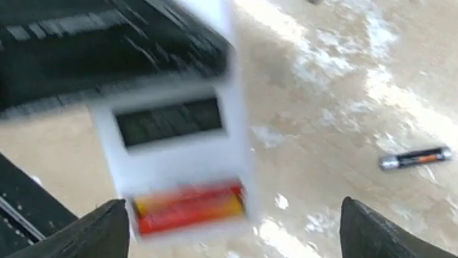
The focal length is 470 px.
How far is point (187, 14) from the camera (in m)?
0.139
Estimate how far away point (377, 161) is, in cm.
31.6
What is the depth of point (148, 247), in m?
0.358
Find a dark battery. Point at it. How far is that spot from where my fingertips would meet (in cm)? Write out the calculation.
Where the fingertips would meet: at (232, 209), depth ≈ 14.9 cm
Dark battery: at (438, 154), depth ≈ 30.4 cm
Ahead = object depth - fingertip depth = 30.4 - 14.9 = 15.5 cm
Right of the fingertips ≈ 13.2 cm
Down from the fingertips ≈ -1.7 cm
Distance = sqrt(ahead^2 + right^2 + down^2) = sqrt(15.5^2 + 13.2^2 + (-1.7)^2) = 20.4 cm
